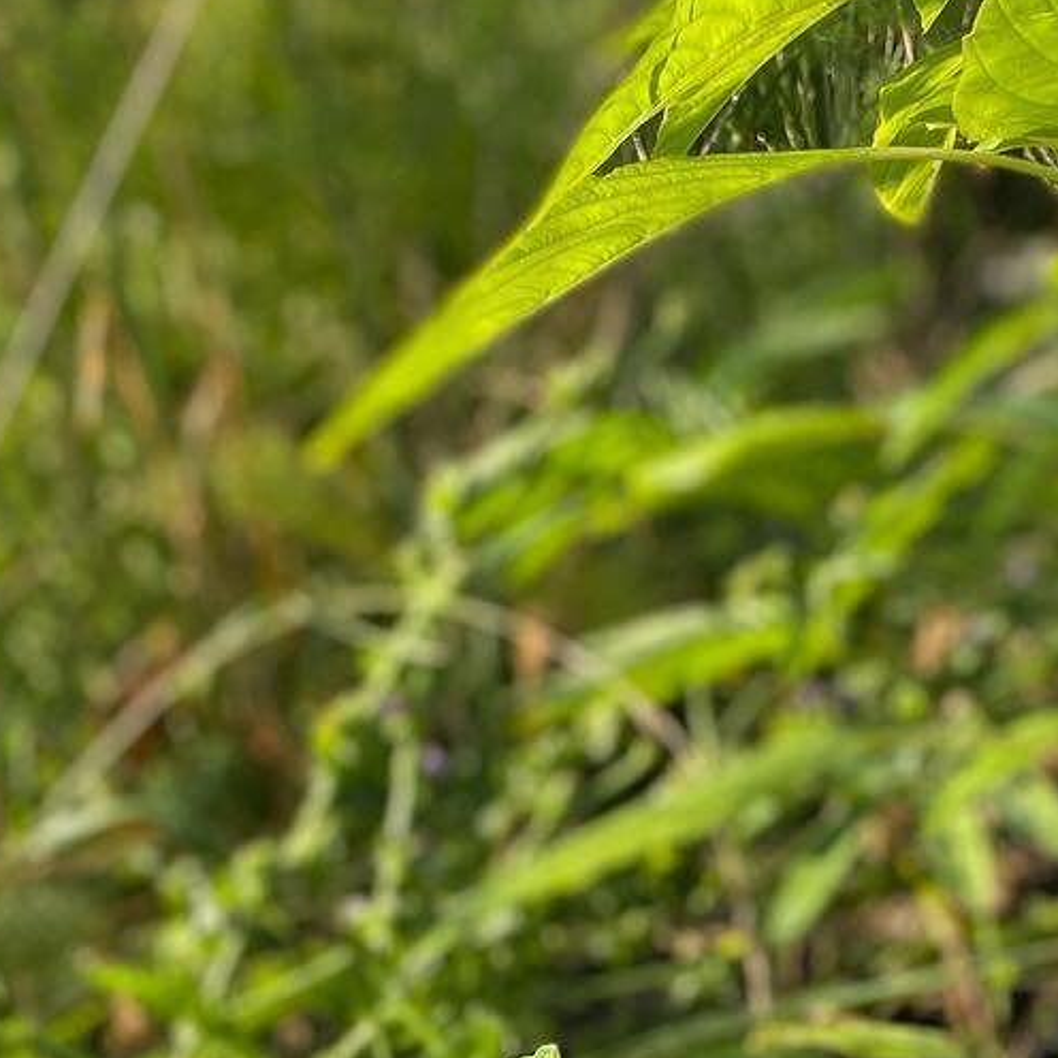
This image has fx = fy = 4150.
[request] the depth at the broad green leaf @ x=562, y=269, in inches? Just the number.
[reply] 24.5
